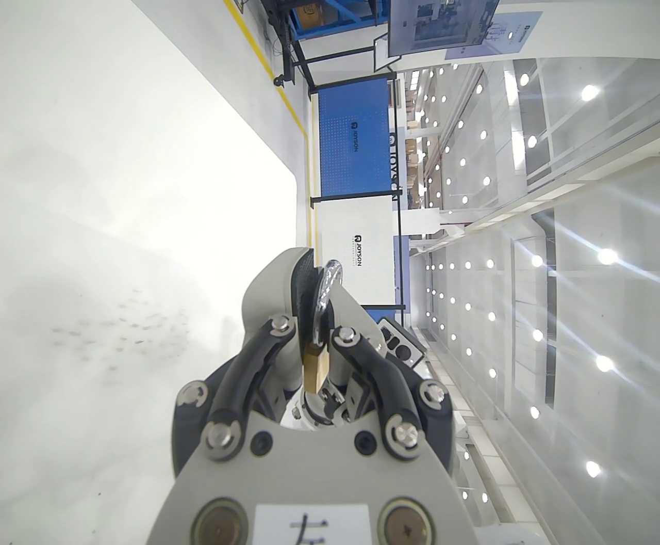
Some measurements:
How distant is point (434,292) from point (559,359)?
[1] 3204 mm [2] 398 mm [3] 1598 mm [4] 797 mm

1

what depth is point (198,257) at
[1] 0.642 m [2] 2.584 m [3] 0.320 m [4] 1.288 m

3

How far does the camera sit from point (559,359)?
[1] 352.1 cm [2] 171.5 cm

1

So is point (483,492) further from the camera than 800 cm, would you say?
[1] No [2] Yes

1

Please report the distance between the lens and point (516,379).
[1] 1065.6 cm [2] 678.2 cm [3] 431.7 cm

3

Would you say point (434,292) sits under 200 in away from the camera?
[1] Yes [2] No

2

